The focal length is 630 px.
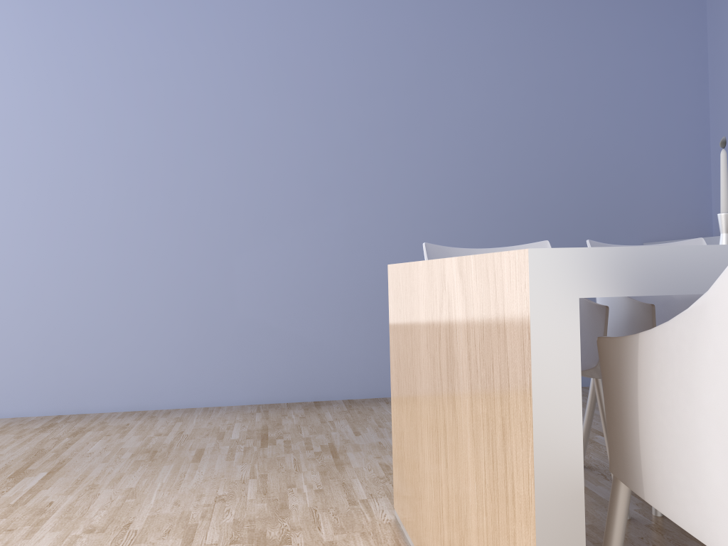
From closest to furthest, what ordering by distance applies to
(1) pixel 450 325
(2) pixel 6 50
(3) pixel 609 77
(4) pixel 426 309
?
(1) pixel 450 325 → (4) pixel 426 309 → (2) pixel 6 50 → (3) pixel 609 77

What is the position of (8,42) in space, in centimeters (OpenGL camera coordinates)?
(-184, 120, -327)

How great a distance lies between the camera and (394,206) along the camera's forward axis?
3.56 m

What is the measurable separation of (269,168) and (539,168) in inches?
61.5

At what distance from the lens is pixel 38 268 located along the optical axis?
3278mm

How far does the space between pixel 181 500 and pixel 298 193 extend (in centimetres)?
191

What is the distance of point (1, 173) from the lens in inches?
128

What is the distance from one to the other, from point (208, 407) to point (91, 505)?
4.73ft

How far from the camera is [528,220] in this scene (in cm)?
367

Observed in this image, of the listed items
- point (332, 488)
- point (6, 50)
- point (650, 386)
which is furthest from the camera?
point (6, 50)

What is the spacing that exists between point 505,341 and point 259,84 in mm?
2887

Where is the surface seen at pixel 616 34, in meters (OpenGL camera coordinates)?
(1.50, 1.42, -3.76)

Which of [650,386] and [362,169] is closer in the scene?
[650,386]

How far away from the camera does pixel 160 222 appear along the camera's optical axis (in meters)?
3.37

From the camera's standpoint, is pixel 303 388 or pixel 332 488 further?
pixel 303 388

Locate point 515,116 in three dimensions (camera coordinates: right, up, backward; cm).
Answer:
(88, 91, -367)

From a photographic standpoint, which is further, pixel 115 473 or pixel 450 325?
pixel 115 473

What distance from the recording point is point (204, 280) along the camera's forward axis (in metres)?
3.40

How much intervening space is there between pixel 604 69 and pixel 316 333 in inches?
91.0

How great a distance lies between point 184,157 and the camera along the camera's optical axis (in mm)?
3391

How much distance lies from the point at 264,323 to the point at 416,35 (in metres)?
1.84

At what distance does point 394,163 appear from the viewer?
3559mm

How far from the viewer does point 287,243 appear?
3469 millimetres
